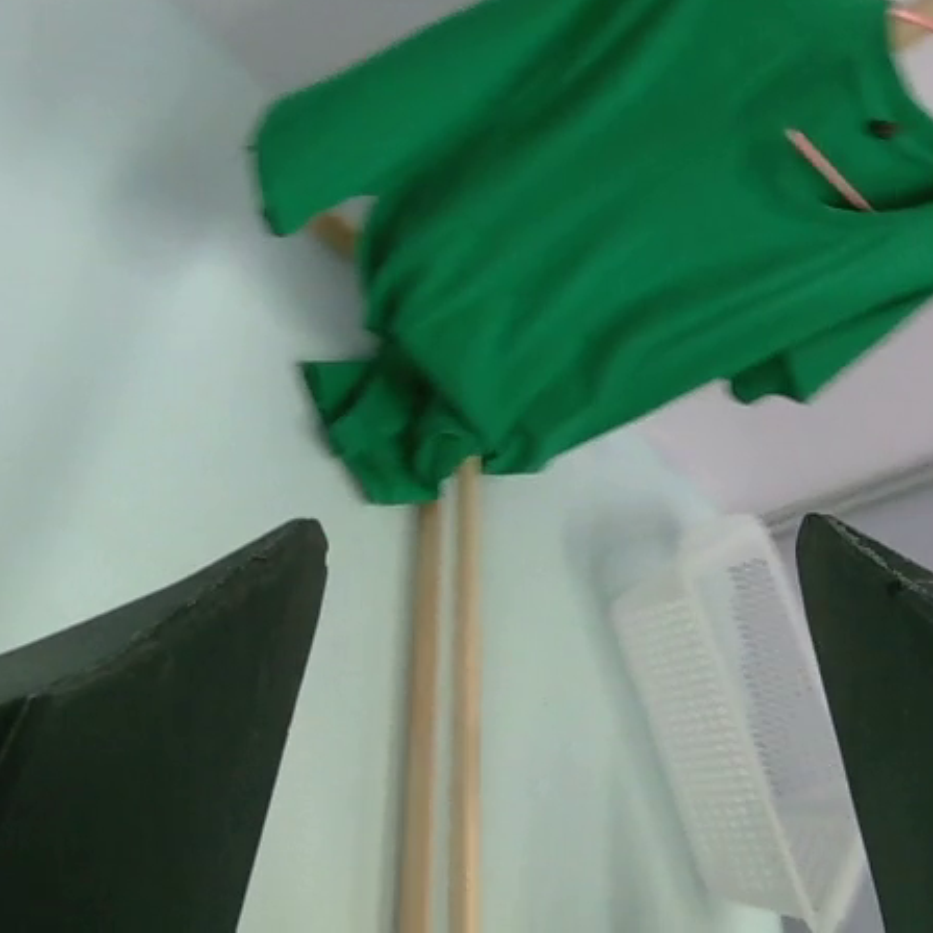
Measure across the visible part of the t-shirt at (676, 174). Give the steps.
Actual size ≈ 34.0 cm
Endpoints: (362, 258), (923, 109)
Apparent size = √((923 - 362)² + (258 - 109)²) = 580 px
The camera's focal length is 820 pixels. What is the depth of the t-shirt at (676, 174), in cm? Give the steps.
Distance = focal length × actual size / apparent size = 820 × 34.0 / 580 = 48.1 cm
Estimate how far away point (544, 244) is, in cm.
47.9
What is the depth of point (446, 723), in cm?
52.8
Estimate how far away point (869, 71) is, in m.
0.421
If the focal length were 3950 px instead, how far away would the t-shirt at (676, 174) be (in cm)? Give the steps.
Distance = focal length × actual size / apparent size = 3950 × 34.0 / 580 = 231.6 cm
